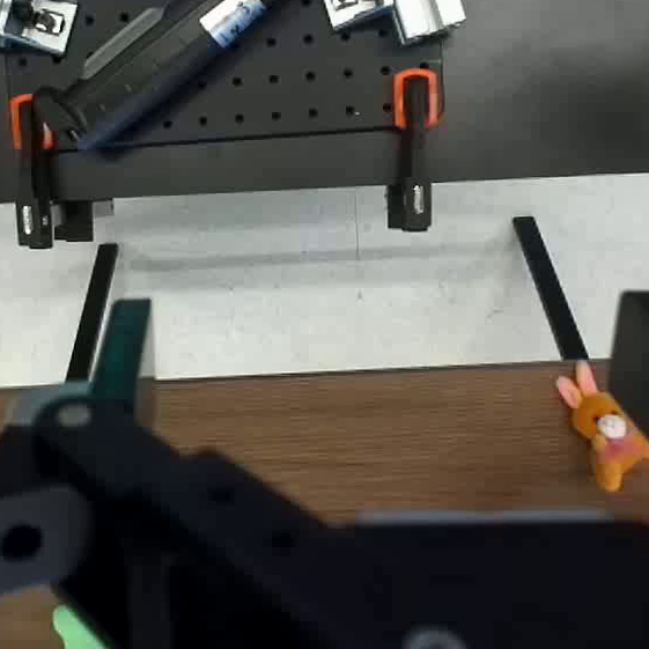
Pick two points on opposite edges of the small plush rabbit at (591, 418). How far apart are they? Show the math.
Physical size: about 8.4 cm
Edges: (560, 376), (628, 469)
Size in the image = sqrt((628 - 560)^2 + (469 - 376)^2) = 115 px
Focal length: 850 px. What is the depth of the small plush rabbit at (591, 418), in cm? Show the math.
Depth = focal length * physical size / size in the image = 850 * 8.4 / 115 = 62.1 cm
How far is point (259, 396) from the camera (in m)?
0.677
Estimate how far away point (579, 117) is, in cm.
63.1
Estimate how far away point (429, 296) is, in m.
1.410
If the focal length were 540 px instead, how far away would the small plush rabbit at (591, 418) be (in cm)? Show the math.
Depth = focal length * physical size / size in the image = 540 * 8.4 / 115 = 39.4 cm
